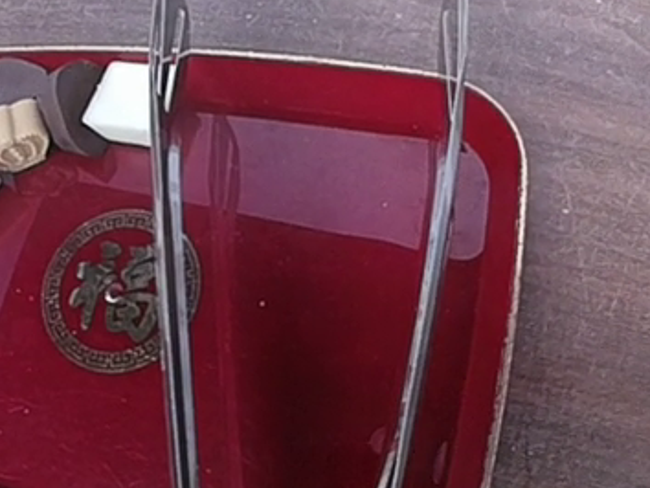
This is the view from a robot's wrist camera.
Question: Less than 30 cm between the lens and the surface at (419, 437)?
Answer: Yes

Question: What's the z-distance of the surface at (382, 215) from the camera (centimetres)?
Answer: 19.5 cm.

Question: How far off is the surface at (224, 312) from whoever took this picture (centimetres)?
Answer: Depth: 18.6 cm.

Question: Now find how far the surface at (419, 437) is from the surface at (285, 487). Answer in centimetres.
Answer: Around 4.0 cm.

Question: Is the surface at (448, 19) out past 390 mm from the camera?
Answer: No

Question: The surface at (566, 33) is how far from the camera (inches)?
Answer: The camera is 8.7 in from the surface at (566, 33).

